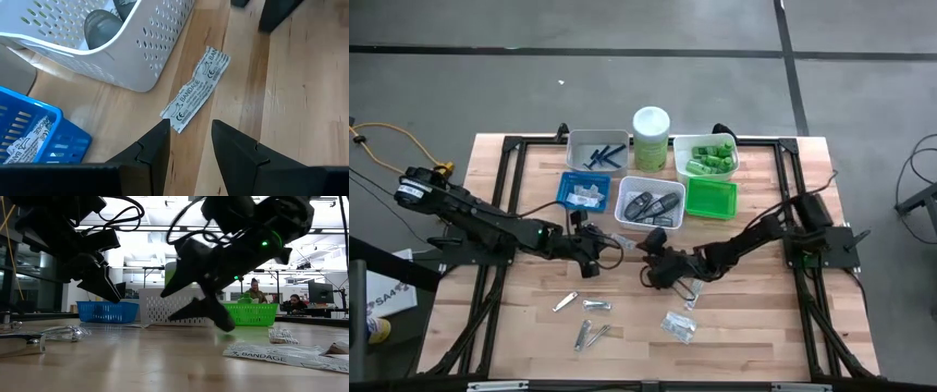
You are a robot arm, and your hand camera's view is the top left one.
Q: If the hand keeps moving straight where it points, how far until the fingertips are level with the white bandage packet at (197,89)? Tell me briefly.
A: Around 6.8 cm to go.
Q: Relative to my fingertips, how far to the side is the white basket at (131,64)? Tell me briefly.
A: Best guess: 4.5 cm to the left.
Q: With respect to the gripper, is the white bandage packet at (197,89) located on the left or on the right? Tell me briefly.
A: It's right for the white bandage packet at (197,89).
